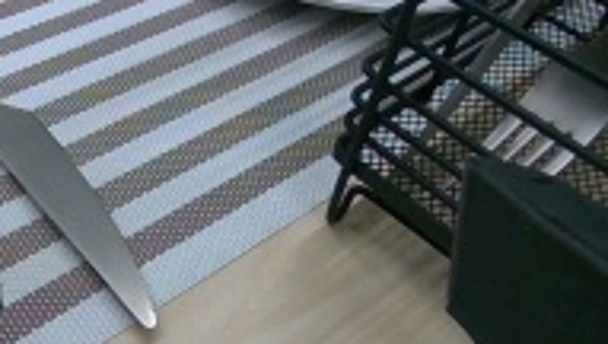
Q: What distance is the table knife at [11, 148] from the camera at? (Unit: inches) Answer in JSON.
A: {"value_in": 8.6}
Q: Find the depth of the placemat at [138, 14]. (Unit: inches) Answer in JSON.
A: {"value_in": 11.5}
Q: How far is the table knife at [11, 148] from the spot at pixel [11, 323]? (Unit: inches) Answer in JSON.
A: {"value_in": 2.5}
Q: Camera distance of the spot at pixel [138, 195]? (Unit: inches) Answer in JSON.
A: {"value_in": 8.8}
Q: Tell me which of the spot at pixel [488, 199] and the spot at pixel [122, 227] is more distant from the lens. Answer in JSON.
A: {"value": "spot at pixel [122, 227]"}
